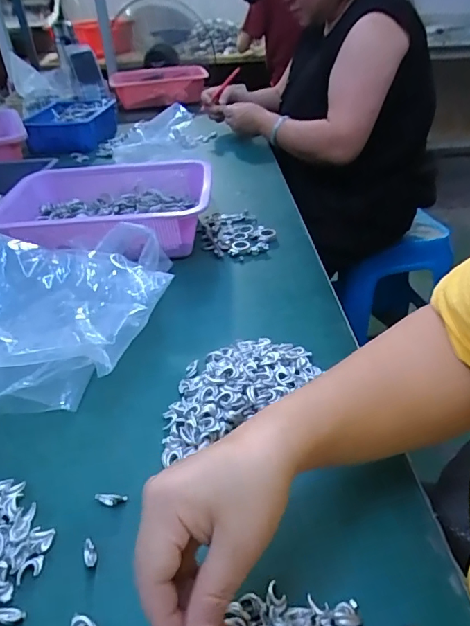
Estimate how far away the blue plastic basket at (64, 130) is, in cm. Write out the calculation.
Endpoints: (25, 130), (117, 122)
True span ≈ 24.1 cm
Span in pixels = √((117 - 25)² + (130 - 122)²) = 92 px
Focal length ≈ 470 px
Depth = focal length × true span / span in pixels = 470 × 24.1 / 92 = 123.1 cm
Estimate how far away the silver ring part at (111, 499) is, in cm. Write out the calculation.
Endpoints: (95, 499), (127, 500)
True span ≈ 2.5 cm
Span in pixels = √((127 - 95)² + (500 - 499)²) = 32 px
Depth = focal length × true span / span in pixels = 470 × 2.5 / 32 = 36.7 cm
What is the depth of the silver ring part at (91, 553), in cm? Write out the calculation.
Endpoints: (89, 537), (89, 568)
True span ≈ 2.1 cm
Span in pixels = 568 - 537 = 31 px
Depth = focal length × true span / span in pixels = 470 × 2.1 / 31 = 31.8 cm
